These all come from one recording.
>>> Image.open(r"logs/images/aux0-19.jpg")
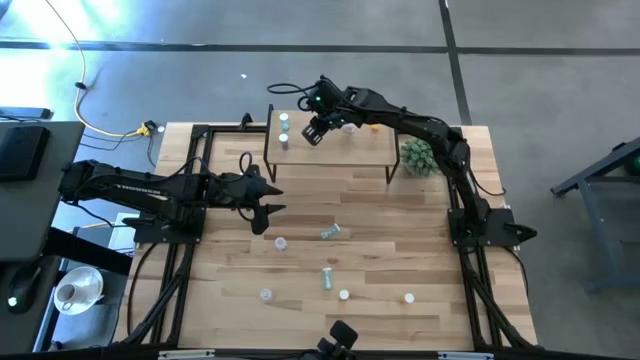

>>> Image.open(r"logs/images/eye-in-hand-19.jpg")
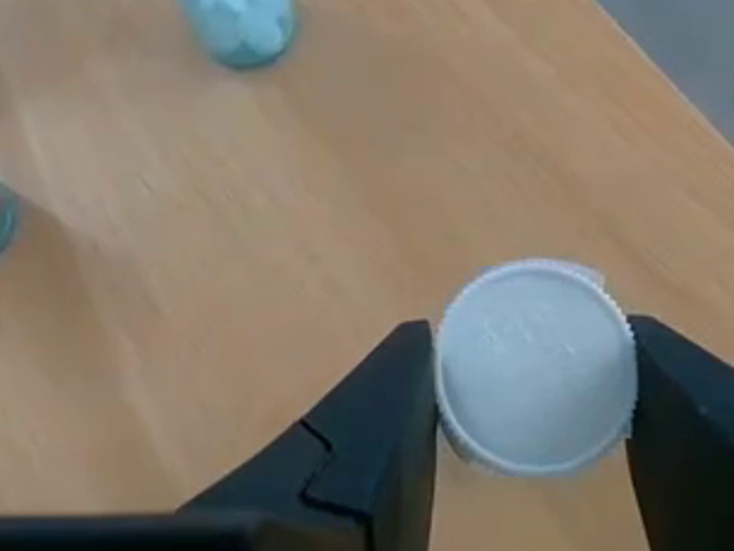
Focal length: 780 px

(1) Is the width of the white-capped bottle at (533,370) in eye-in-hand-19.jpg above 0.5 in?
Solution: Yes
